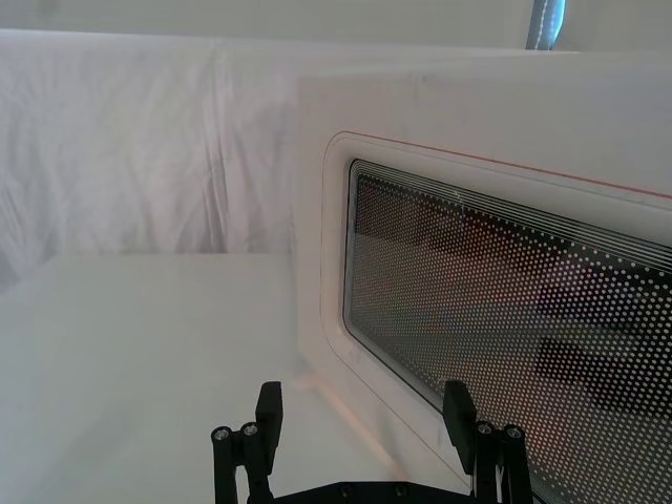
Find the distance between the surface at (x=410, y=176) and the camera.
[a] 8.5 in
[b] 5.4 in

[a] 8.5 in

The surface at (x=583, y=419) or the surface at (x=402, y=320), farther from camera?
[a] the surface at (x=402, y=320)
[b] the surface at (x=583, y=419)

[a] the surface at (x=402, y=320)

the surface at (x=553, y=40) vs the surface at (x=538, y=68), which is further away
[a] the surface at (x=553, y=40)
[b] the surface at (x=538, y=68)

[a] the surface at (x=553, y=40)

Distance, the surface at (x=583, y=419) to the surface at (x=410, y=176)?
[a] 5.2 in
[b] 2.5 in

[a] 5.2 in

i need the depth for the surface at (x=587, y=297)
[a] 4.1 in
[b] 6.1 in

[b] 6.1 in

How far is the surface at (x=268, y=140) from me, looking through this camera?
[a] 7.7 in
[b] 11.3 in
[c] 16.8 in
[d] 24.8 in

[d] 24.8 in

